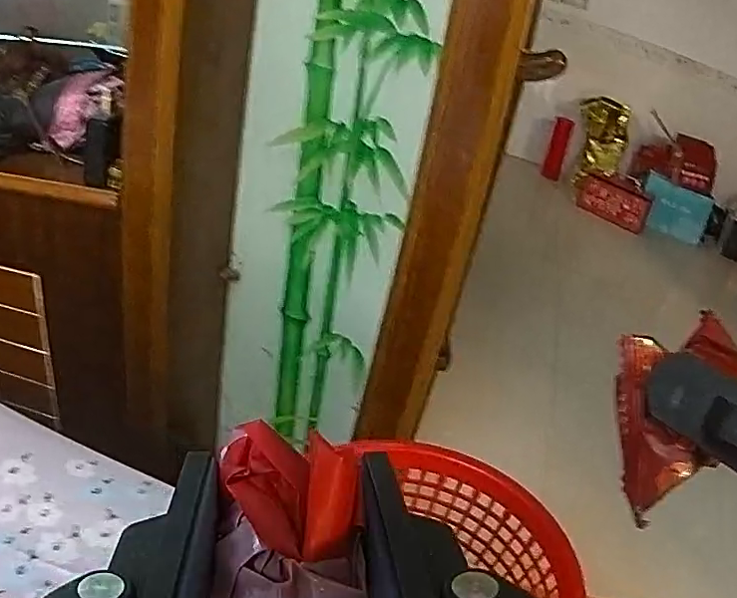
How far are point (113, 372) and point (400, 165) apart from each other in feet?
1.236

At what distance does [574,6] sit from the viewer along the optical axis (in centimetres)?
338.8

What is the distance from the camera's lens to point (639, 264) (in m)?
2.892

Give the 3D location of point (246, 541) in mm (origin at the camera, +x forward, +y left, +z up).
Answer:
(87, 18, -37)

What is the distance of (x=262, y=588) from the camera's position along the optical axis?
8.5cm

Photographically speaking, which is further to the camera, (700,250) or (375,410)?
(700,250)

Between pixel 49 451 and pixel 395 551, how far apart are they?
0.357m

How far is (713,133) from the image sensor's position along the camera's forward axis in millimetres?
3411

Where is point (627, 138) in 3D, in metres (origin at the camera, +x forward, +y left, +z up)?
(3.486, -1.633, 0.991)

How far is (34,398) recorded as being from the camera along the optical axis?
67.9cm

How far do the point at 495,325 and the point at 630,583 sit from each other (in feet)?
3.487

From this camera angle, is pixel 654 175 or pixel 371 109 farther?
pixel 654 175

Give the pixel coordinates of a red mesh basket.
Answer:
[477,526]

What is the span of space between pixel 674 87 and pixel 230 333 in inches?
144.74

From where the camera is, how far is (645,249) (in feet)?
10.141

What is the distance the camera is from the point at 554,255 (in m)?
2.775

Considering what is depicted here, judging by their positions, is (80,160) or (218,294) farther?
(218,294)

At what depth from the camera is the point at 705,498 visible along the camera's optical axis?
1.597 meters
